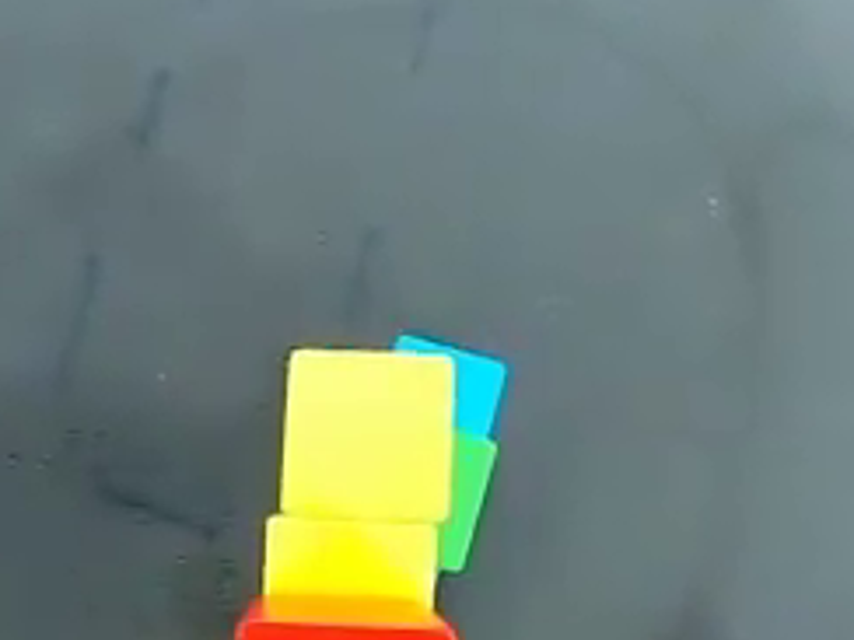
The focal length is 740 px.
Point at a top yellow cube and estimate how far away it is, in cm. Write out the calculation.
Location: (369, 414)
Edge pixels: (364, 520), (371, 352)
Apparent span = sqrt((371 - 364)^2 + (520 - 352)^2) = 168 px
True span: about 3.1 cm
Depth = focal length * true span / apparent span = 740 * 3.1 / 168 = 13.7 cm
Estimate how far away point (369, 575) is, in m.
0.13
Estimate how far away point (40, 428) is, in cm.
22.5
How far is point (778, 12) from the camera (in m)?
0.24
